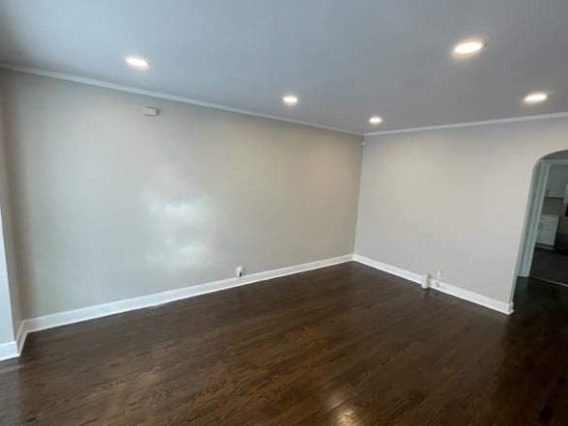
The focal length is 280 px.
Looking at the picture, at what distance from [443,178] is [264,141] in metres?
2.78

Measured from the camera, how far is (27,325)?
284 cm

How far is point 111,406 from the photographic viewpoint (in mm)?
2009

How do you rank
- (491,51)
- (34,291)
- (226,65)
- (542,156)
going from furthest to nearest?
(542,156)
(34,291)
(226,65)
(491,51)

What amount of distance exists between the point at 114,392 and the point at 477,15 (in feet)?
10.9

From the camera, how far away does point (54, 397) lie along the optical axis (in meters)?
2.06

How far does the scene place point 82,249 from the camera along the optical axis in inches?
120

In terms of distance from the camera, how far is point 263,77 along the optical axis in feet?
8.36

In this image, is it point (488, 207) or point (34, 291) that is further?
point (488, 207)

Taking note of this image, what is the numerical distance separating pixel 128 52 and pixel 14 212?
1896mm

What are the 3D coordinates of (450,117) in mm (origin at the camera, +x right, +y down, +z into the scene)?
(2168, -1242, 3681)

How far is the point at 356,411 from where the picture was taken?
80.4 inches

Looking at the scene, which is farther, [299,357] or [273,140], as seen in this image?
[273,140]

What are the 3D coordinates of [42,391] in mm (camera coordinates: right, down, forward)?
(-1806, 1335, 2114)

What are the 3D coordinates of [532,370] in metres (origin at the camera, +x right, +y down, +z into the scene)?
(2.30, 1.46, 2.57)

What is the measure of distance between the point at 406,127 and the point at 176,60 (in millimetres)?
3654

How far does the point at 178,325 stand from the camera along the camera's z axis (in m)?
3.12

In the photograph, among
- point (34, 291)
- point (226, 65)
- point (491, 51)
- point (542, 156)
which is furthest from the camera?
point (542, 156)

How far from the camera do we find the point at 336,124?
4.53 meters

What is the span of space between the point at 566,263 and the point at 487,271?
397cm

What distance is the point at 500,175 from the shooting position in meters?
3.71

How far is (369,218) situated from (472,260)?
6.06ft

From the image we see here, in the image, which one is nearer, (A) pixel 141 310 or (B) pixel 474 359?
(B) pixel 474 359
